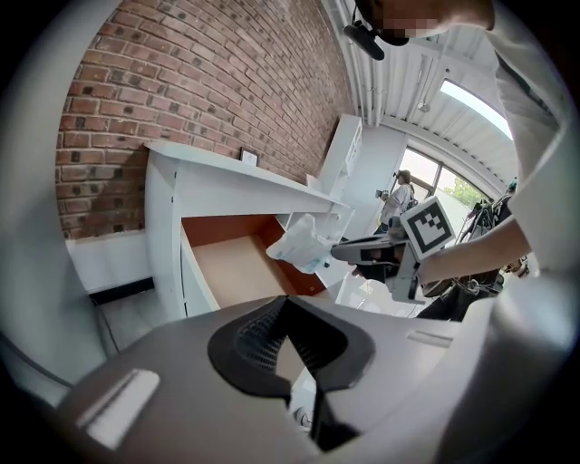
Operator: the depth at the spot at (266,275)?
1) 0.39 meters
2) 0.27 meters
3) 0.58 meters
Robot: 1)
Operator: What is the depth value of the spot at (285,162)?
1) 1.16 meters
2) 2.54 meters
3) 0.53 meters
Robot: 1)
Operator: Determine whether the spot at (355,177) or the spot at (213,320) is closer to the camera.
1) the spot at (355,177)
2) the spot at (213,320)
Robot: 2)
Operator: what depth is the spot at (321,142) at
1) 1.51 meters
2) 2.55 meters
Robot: 1)
